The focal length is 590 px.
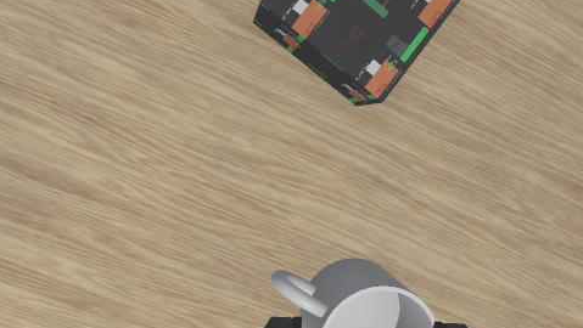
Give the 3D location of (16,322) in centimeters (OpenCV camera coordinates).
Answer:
(-19.0, 11.0, 41.5)

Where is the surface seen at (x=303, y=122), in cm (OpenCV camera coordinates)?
(0.9, -3.1, 43.1)

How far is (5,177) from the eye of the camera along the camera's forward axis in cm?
40.9

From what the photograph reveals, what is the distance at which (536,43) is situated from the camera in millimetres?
450

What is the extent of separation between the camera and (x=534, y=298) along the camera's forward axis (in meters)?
0.464

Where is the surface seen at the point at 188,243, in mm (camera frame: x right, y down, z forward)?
(-74, 58, 427)

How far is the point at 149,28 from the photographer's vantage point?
0.414m

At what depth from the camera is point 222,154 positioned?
0.426m

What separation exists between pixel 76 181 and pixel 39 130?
0.041 m

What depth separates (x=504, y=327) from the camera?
463mm

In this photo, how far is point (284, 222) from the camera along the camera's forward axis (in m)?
0.434

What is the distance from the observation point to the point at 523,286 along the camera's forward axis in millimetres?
463

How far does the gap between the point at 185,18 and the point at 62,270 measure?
19.5cm

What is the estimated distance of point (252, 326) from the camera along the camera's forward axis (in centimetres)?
43.6
